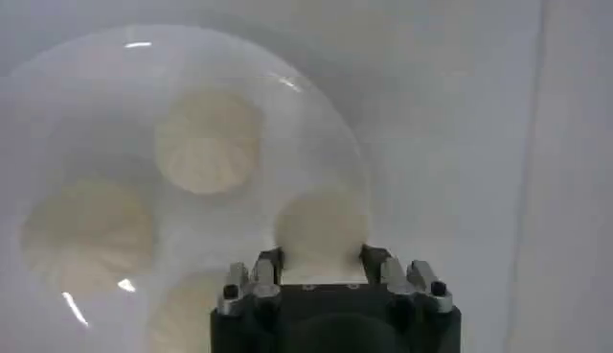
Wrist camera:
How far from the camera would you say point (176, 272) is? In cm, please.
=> 24.6cm
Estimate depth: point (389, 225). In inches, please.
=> 12.0in
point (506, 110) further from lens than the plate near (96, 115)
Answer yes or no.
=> Yes
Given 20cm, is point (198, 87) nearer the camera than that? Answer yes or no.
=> No
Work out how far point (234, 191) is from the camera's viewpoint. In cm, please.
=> 25.8cm
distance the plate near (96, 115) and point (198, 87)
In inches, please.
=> 3.0in
